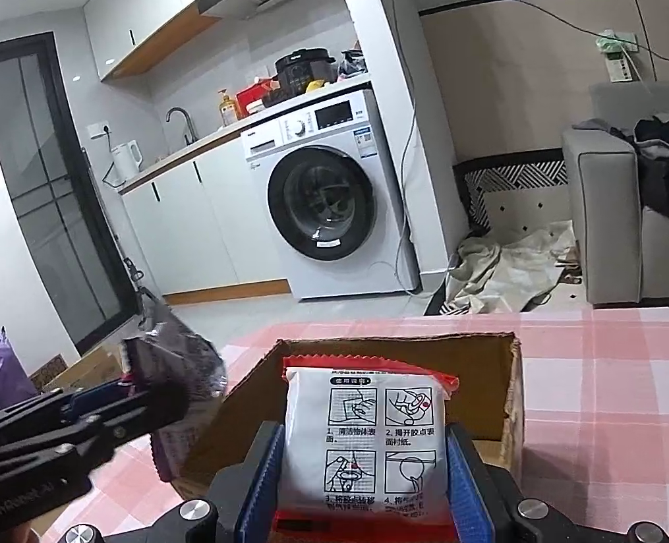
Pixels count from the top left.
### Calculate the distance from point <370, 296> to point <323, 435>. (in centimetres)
176.5 centimeters

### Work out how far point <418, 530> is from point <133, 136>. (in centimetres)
306.4 centimeters

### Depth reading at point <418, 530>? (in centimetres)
9.6 centimeters

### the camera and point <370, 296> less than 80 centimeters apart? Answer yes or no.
no

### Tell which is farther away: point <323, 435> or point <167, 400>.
point <167, 400>

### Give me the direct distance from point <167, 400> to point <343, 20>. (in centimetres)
233.3 centimeters

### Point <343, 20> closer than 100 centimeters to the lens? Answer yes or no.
no

